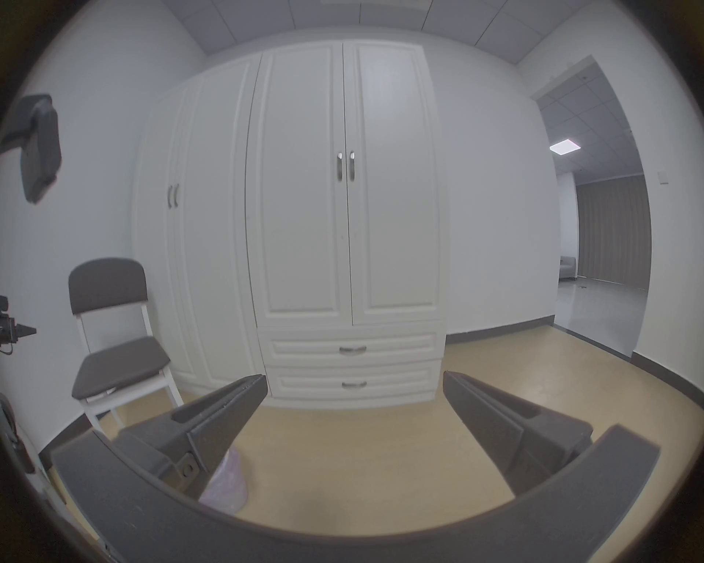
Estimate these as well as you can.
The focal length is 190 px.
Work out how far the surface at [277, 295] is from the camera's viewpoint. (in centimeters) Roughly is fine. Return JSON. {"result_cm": 71}
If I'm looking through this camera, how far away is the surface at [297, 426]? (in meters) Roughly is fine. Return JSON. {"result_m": 0.71}
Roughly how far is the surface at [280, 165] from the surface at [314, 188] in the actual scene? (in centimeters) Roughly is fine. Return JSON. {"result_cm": 17}
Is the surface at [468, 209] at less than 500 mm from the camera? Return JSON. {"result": false}
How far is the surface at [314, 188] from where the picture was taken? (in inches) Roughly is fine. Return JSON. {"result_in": 25}
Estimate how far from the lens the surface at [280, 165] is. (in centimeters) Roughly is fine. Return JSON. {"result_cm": 63}
